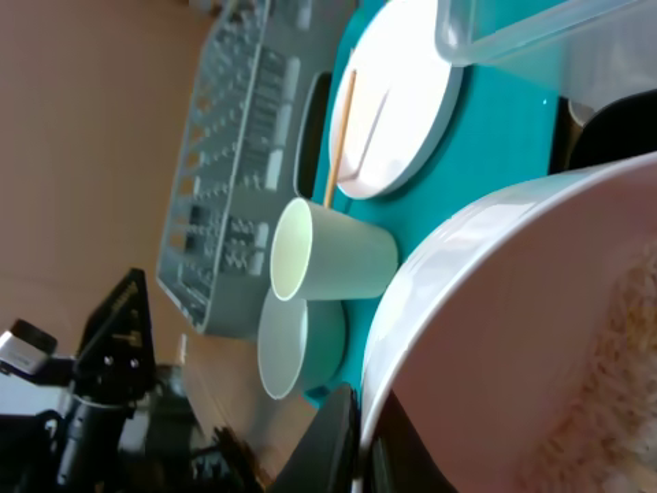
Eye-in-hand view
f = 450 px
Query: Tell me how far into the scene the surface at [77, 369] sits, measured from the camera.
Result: 39.9 cm.
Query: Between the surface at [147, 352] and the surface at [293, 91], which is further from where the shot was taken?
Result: The surface at [293, 91].
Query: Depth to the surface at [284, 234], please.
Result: 35.9 cm.
